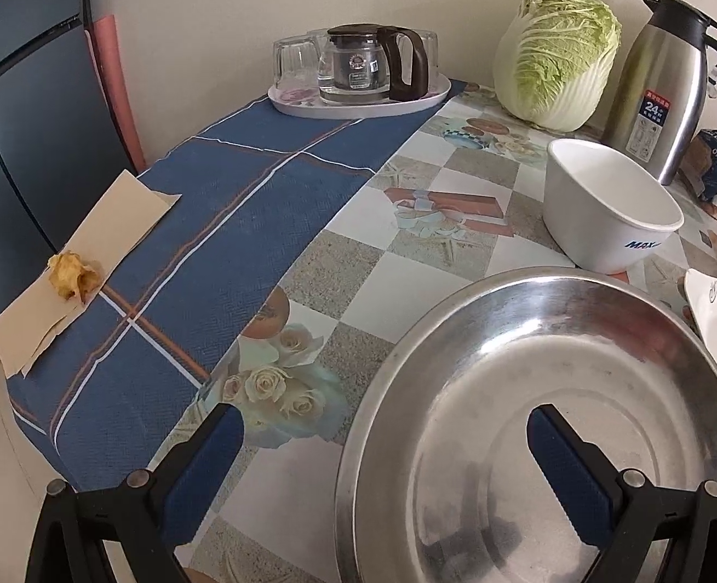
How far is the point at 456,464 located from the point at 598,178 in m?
0.255

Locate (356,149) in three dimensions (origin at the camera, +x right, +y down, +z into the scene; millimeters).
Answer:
(-4, -139, 311)

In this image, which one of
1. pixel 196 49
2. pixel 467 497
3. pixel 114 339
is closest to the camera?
pixel 467 497

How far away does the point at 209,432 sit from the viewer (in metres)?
0.087

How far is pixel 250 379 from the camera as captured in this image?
0.167m

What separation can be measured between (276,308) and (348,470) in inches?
4.43

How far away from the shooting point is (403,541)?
0.360 ft

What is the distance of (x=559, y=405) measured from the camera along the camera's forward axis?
145 millimetres

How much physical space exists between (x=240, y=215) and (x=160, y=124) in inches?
41.08

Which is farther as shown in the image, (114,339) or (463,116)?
(463,116)

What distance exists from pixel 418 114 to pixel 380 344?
31.6cm

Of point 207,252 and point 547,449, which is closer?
point 547,449

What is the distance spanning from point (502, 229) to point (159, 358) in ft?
0.821

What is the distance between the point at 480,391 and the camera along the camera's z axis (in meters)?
0.155

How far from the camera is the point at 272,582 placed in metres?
0.100

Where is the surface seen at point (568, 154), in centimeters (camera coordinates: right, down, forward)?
(16.3, -11.1, 21.2)

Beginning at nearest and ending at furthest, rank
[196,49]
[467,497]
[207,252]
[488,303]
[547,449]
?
[547,449]
[467,497]
[488,303]
[207,252]
[196,49]

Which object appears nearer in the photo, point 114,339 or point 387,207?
point 114,339

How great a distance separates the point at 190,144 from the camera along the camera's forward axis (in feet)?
1.185

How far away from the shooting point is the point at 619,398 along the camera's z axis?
142mm

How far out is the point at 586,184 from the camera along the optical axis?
229 mm

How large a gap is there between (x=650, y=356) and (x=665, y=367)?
0.014 meters

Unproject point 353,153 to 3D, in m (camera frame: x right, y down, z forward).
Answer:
(-0.007, -0.132, 0.305)
